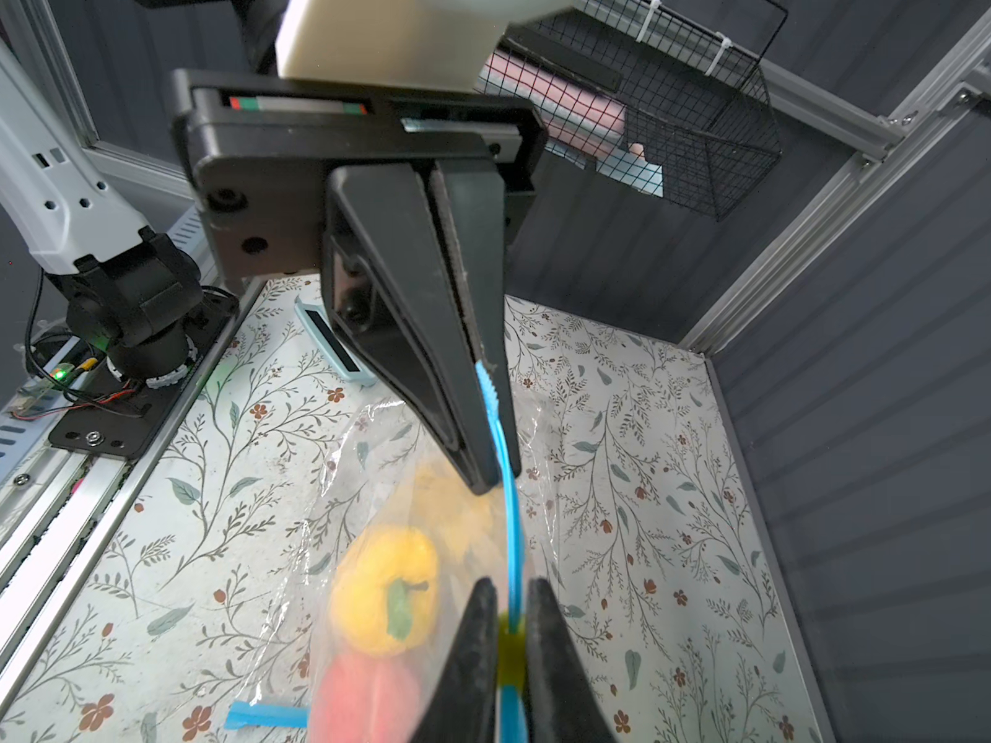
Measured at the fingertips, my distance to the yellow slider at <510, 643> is 14 mm.
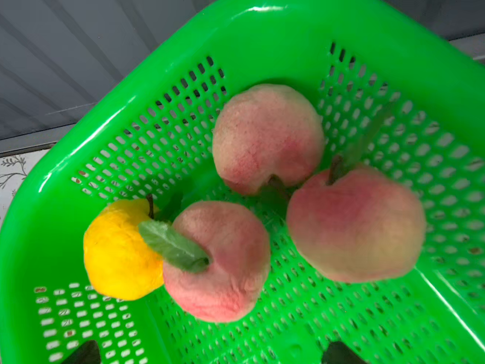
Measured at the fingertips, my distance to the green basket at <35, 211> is 144 mm.
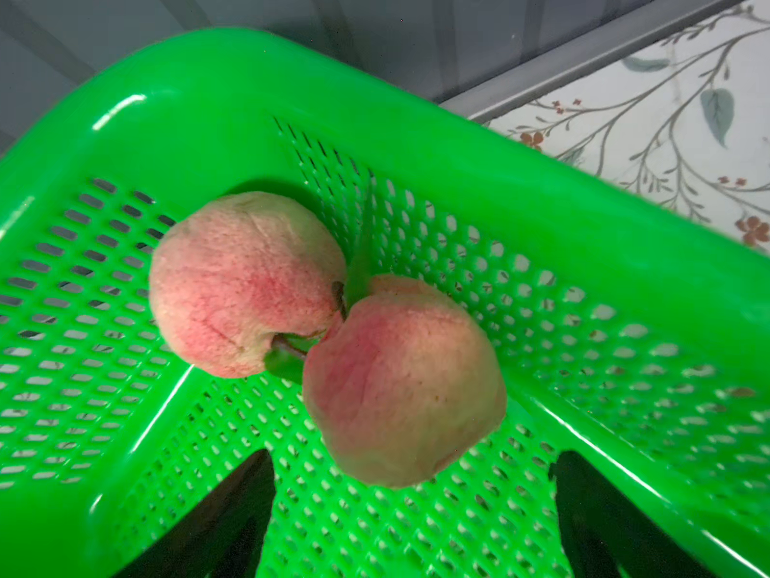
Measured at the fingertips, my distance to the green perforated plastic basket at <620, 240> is 78 mm.
